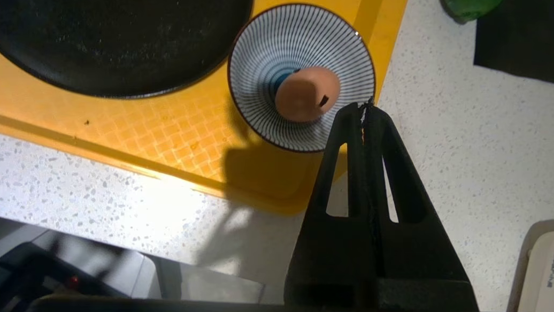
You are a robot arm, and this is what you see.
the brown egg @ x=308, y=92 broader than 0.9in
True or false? true
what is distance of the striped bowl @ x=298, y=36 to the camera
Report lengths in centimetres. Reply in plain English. Measured from the camera, the striped bowl @ x=298, y=36 is 29.3cm away.
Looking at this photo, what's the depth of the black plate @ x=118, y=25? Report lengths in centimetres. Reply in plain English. Relative to the camera, the black plate @ x=118, y=25 sits at a depth of 27.3cm.
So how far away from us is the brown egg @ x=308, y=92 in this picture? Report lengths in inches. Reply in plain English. Relative to the camera, the brown egg @ x=308, y=92 sits at a depth of 11.1in.
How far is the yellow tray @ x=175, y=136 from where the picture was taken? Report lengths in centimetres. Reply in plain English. The distance between the lens and the yellow tray @ x=175, y=136 is 28.9cm.
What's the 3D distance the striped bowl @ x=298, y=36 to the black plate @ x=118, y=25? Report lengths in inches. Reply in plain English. Taking depth into account, the striped bowl @ x=298, y=36 and the black plate @ x=118, y=25 are 5.7in apart.
